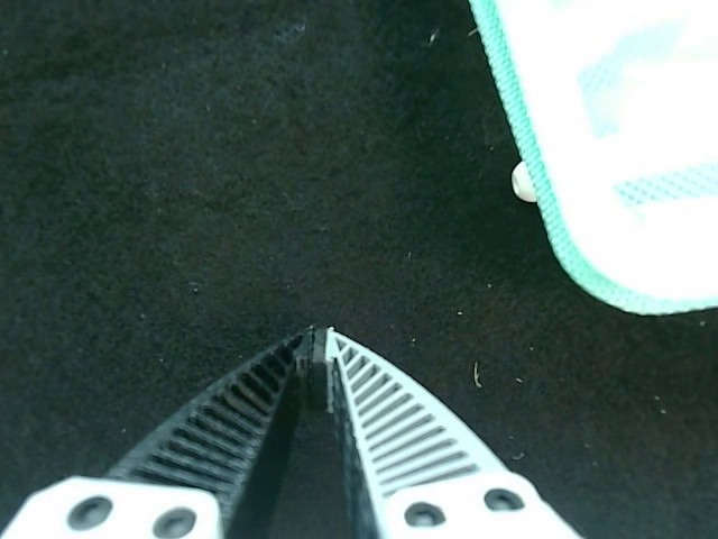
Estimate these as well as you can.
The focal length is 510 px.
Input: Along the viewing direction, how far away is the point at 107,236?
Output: 16.4 centimetres
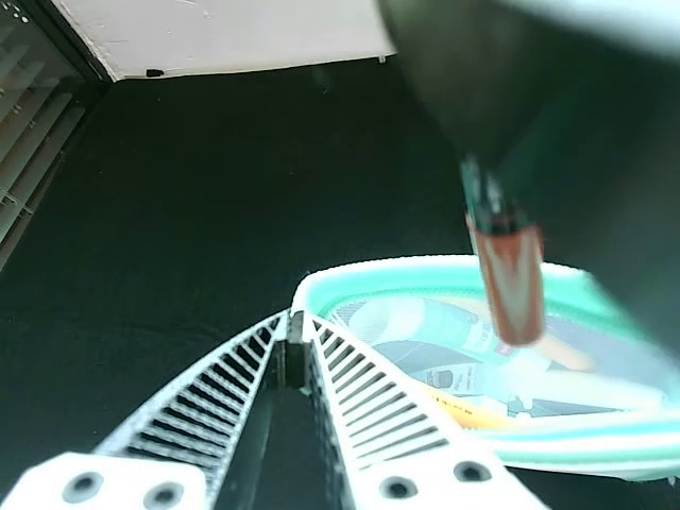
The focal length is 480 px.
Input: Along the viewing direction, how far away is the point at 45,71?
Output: 58.5 centimetres
